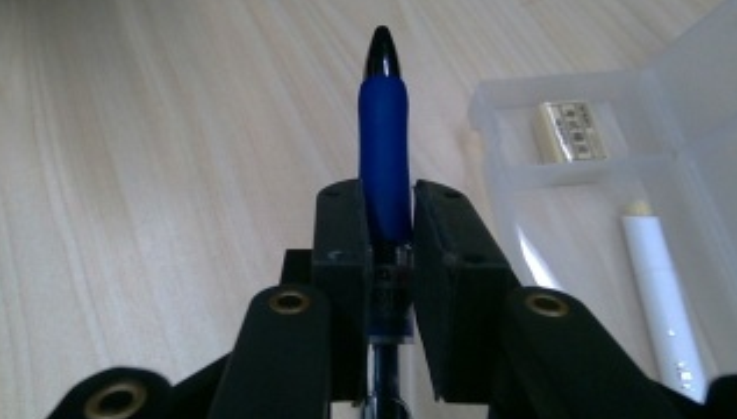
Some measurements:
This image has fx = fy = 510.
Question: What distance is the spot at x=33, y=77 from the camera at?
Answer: 22.2 centimeters

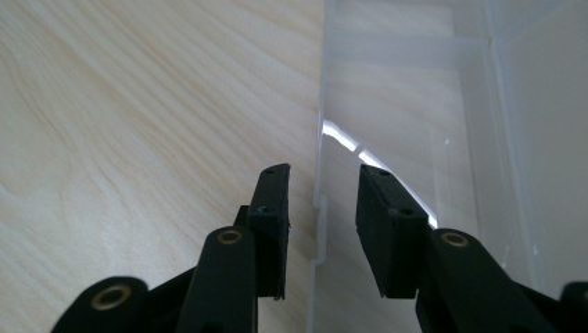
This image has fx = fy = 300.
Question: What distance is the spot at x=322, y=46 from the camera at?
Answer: 15.1 centimeters

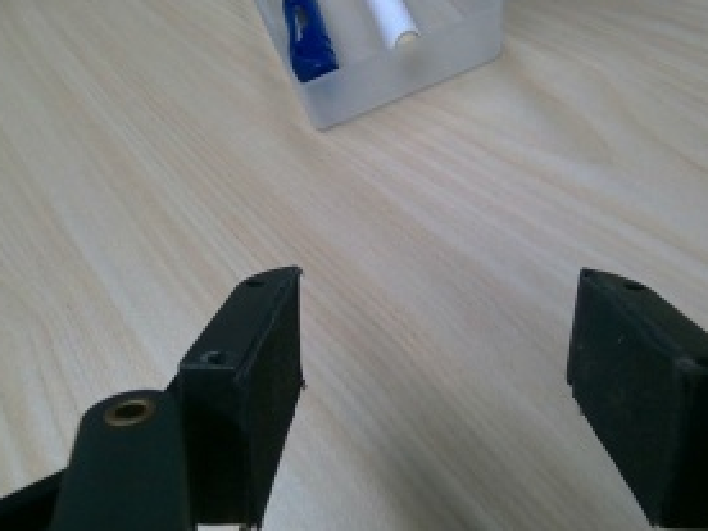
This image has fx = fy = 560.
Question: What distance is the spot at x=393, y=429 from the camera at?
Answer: 12.7 centimeters

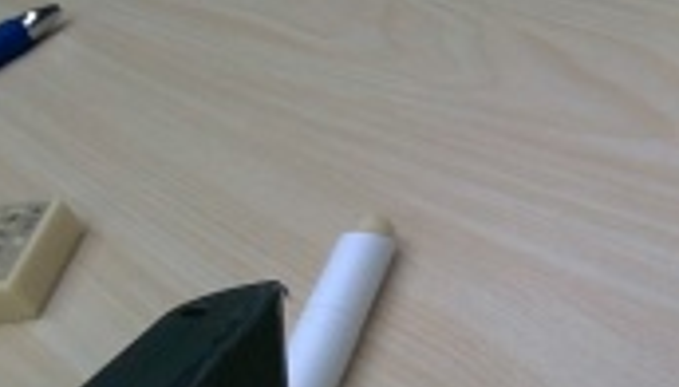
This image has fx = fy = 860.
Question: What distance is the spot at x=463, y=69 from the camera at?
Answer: 25.1 centimeters

